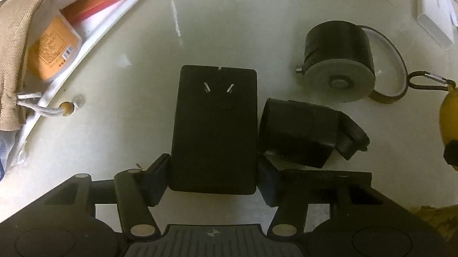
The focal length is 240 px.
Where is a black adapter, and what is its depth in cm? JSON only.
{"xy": [215, 134], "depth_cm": 14.6}
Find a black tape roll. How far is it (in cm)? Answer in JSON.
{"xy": [337, 66], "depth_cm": 14.7}
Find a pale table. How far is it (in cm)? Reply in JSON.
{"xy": [151, 25], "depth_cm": 21.3}
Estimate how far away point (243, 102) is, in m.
0.15
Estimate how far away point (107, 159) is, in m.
0.17
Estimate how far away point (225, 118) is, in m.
0.15
